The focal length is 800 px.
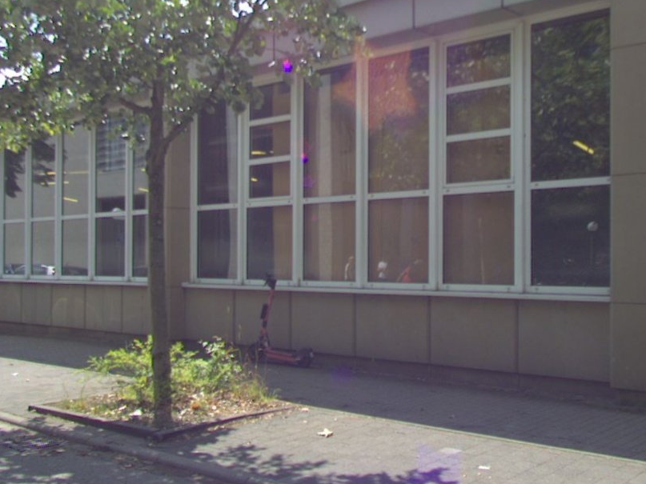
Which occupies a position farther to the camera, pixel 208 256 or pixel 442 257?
pixel 208 256

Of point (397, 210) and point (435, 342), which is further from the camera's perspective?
point (397, 210)

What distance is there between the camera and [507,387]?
906cm

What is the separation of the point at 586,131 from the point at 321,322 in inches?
181

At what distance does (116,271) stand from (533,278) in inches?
373

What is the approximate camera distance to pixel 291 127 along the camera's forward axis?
37.8 feet

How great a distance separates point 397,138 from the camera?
34.3 feet

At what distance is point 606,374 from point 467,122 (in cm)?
336

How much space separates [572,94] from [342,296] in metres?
3.90

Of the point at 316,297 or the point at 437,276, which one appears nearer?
the point at 437,276

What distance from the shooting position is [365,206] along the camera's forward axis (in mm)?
10621

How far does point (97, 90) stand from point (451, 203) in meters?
4.38

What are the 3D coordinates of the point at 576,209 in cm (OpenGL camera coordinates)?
(416, 52, -1312)

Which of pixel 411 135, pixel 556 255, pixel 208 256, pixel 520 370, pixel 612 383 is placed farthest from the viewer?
pixel 208 256

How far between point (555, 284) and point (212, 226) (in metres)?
5.63

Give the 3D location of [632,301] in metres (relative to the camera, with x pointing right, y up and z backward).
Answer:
(3.01, -0.56, -7.78)

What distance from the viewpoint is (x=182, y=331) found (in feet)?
41.8

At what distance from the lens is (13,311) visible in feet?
53.8

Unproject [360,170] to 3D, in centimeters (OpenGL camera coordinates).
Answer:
(51, 92, -1063)

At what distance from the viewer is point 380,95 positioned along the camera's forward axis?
1067cm

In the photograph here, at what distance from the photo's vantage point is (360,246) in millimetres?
10571

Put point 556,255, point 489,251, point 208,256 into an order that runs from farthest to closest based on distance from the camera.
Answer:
1. point 208,256
2. point 556,255
3. point 489,251

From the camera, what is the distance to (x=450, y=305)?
9554mm
